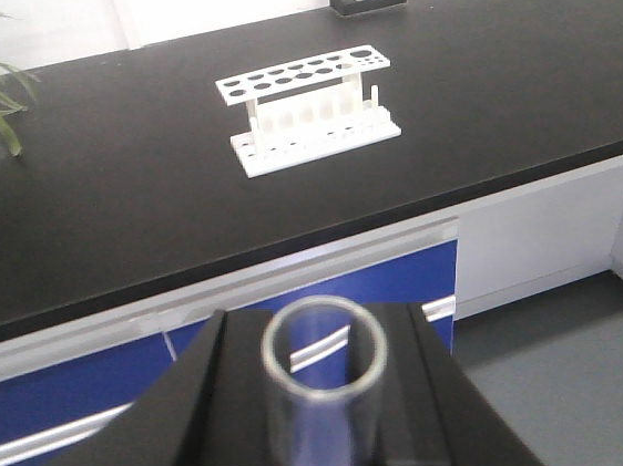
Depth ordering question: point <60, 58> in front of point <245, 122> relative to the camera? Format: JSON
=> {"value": false}
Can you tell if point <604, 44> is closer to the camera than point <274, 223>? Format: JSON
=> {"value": false}
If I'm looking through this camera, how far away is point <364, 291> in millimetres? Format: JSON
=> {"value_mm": 720}
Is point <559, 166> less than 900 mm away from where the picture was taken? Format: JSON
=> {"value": true}
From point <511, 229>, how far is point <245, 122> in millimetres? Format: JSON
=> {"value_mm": 777}
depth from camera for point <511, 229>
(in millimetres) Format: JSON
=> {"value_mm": 1307}
